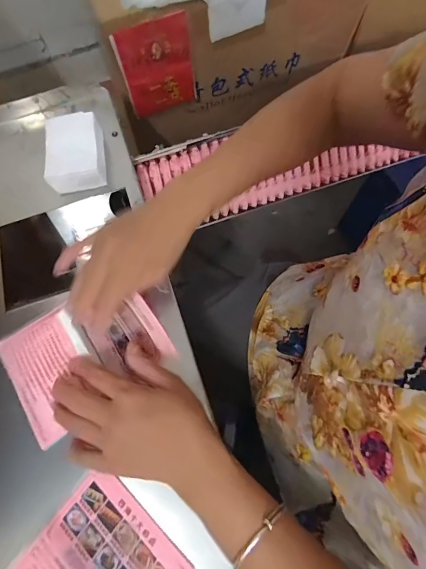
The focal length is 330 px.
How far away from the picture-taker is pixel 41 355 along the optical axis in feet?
1.166

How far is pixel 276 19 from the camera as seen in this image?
0.532 m

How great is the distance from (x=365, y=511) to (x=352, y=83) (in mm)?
366

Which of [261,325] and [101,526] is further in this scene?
[261,325]

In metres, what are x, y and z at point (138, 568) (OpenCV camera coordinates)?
(-0.067, 0.238, 0.320)

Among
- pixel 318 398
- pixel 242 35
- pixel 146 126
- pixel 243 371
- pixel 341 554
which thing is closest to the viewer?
pixel 318 398

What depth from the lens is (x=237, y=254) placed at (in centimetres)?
115.5

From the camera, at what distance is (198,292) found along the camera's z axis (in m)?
1.155

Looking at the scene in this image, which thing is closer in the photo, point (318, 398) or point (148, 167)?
point (318, 398)

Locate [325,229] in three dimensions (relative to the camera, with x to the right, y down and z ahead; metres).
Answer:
(0.376, -0.198, 1.127)

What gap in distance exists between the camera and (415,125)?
9.92 inches

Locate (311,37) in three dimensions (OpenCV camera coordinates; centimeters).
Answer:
(19.1, -48.3, 59.2)

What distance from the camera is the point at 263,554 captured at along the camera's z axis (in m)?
0.290

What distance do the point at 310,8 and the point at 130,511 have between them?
2.491 feet

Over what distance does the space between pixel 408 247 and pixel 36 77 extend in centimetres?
100.4

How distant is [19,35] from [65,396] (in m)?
0.874

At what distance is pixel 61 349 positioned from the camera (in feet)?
1.179

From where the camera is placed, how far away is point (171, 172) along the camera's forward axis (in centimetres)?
48.6

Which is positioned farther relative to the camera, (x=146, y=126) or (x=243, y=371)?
(x=146, y=126)

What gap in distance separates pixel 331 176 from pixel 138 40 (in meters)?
0.385

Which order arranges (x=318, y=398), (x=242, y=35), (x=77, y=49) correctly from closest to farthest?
1. (x=318, y=398)
2. (x=242, y=35)
3. (x=77, y=49)

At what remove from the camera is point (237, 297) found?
0.474 meters

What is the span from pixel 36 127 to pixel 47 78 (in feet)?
1.710
